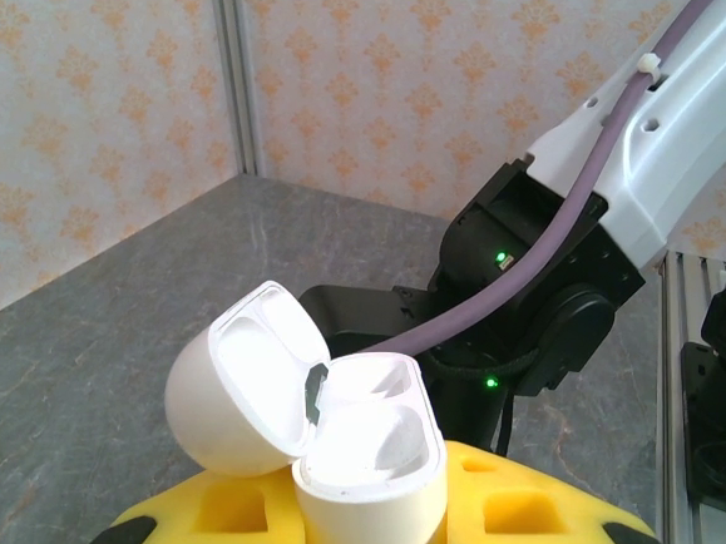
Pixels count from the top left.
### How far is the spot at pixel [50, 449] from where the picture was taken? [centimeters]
42.4cm

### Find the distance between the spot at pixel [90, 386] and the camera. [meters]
0.483m

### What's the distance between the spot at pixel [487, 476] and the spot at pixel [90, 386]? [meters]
0.507m

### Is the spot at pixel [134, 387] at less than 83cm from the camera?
yes

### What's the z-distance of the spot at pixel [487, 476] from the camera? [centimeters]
7.2cm

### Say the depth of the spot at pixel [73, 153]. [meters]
0.650m

